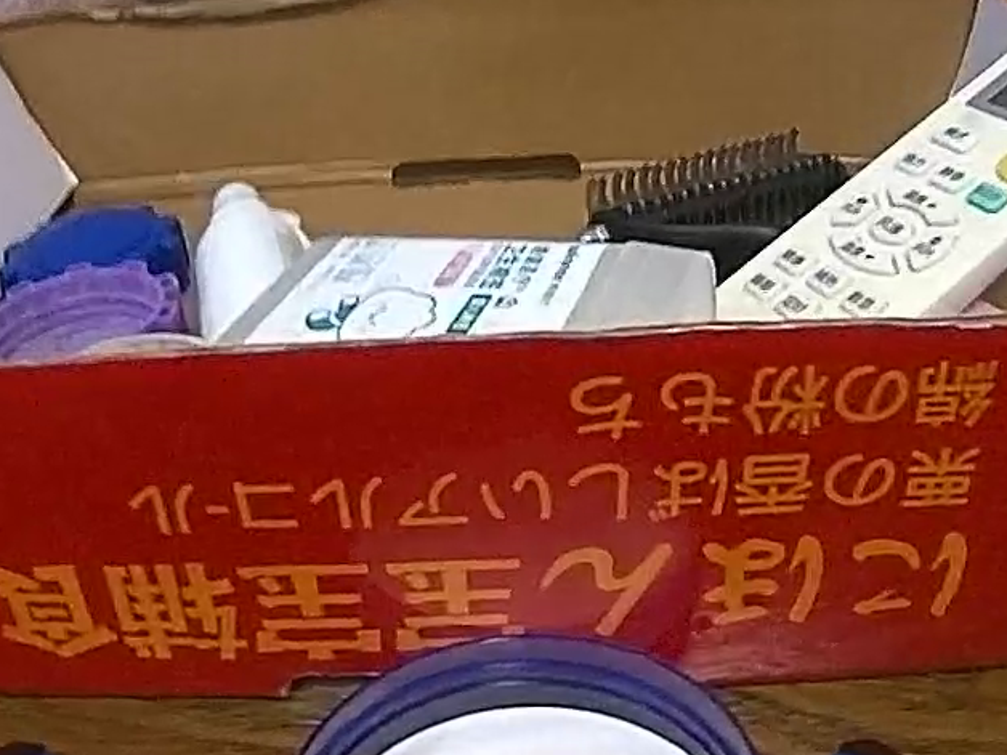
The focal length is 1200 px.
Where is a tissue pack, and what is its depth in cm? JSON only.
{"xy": [452, 292], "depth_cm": 21.3}
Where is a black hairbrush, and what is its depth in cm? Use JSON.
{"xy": [706, 180], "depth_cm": 30.6}
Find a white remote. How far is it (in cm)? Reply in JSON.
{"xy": [966, 191], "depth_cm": 22.8}
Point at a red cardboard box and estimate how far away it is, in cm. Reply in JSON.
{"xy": [452, 512], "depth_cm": 16.6}
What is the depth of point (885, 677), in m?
0.187
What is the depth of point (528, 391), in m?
0.153
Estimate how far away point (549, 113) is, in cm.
36.0
